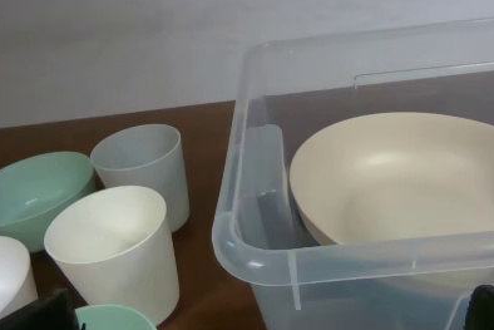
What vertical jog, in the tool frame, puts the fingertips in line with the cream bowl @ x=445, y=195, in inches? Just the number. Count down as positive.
3.7
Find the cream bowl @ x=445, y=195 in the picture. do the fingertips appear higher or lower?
Lower
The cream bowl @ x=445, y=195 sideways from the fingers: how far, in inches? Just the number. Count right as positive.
5.4
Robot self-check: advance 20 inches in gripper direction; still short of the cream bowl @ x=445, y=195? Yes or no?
No
